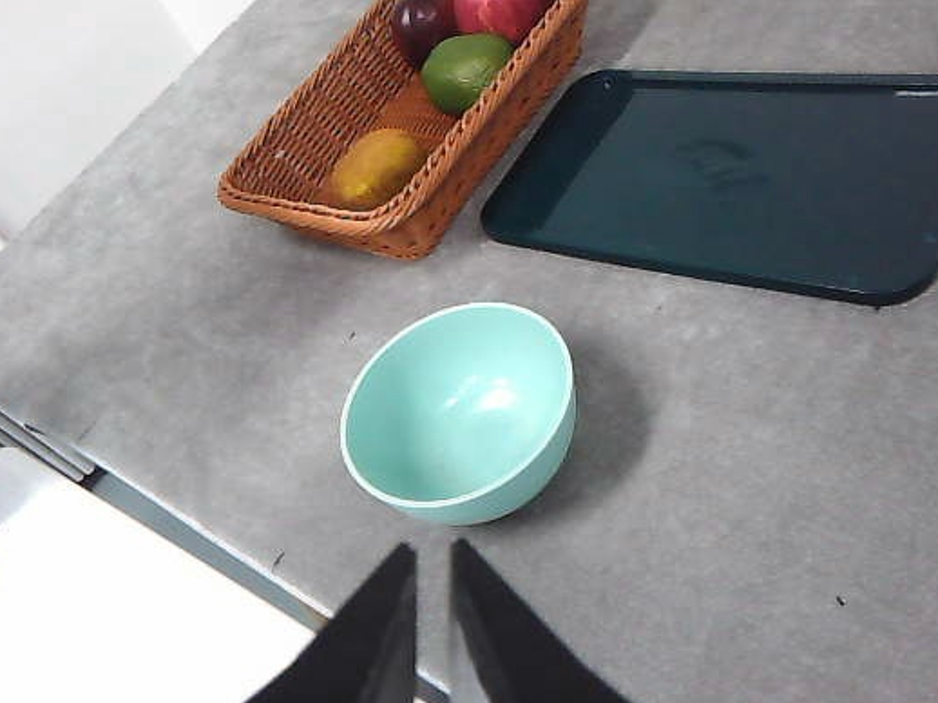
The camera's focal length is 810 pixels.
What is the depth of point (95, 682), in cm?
44.8
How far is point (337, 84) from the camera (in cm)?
64.4
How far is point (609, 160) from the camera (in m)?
0.53
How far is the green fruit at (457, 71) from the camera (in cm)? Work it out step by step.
True span ≈ 6.2 cm
Edge pixels: (431, 103), (489, 34)
Apparent span = sqrt((489 - 431)^2 + (103 - 34)^2) = 90 px
Distance from the camera = focal length * true span / apparent span = 810 * 6.2 / 90 = 55.8 cm
